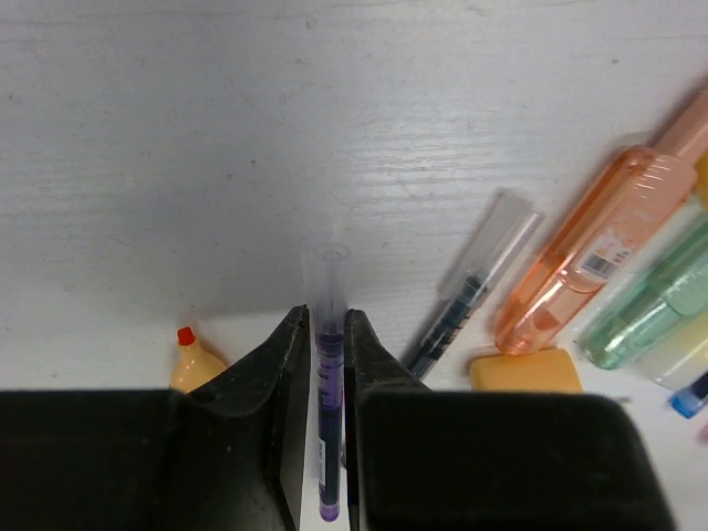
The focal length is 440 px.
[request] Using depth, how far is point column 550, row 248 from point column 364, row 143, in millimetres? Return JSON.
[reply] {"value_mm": 76}
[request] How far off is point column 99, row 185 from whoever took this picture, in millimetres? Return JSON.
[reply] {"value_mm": 129}
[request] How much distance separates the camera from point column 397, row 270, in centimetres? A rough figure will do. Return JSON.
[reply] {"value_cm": 15}
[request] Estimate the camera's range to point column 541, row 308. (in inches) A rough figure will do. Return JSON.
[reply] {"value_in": 6}
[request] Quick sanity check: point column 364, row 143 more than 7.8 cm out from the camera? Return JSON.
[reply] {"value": true}
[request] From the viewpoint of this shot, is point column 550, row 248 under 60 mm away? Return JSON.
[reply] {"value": false}
